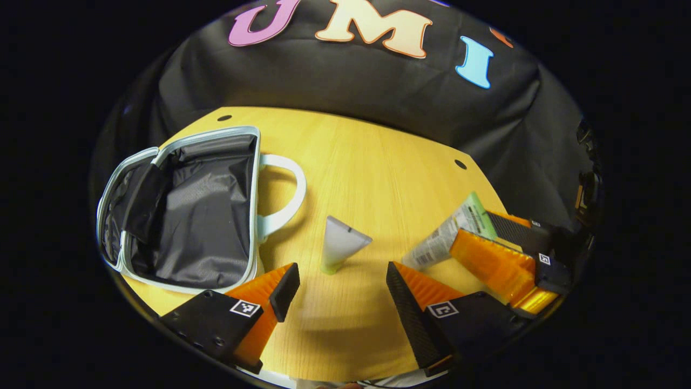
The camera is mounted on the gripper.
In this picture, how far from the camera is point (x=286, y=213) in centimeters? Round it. 21 cm
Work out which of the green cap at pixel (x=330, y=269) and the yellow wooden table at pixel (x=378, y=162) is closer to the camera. the green cap
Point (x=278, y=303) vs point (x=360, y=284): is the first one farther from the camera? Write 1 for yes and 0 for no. 0
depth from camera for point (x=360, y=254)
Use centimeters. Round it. 24 cm
